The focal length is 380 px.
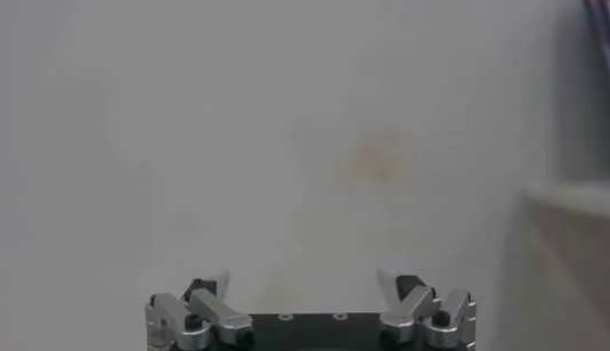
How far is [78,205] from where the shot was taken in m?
0.460

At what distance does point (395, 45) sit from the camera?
501 millimetres

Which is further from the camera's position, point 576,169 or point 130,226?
point 576,169

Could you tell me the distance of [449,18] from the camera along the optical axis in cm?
51.0

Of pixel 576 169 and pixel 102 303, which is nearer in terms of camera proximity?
pixel 102 303

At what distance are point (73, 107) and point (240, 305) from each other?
329 millimetres

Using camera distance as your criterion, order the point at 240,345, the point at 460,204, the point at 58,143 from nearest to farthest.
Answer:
the point at 240,345, the point at 58,143, the point at 460,204

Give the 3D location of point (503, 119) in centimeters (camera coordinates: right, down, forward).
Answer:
(26.6, -7.5, 51.8)

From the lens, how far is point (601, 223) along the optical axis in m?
0.534

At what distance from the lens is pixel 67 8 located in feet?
1.484

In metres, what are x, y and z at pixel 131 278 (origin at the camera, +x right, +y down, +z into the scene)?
(-0.225, 0.134, 0.470)

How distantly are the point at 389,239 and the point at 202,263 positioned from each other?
0.818 feet

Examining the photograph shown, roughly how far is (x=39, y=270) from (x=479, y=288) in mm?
593

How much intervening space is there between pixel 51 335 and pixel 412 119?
0.553 meters

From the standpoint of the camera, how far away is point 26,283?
464mm

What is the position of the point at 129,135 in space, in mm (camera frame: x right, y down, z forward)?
(-221, -51, 462)

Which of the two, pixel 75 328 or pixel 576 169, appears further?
pixel 576 169

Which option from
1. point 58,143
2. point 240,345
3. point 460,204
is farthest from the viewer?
point 460,204

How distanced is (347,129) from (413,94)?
10.0 centimetres

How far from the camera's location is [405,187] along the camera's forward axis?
505 mm

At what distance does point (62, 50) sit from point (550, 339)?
0.762 m

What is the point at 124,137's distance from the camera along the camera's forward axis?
46.2cm

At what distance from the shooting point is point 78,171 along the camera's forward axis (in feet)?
1.500
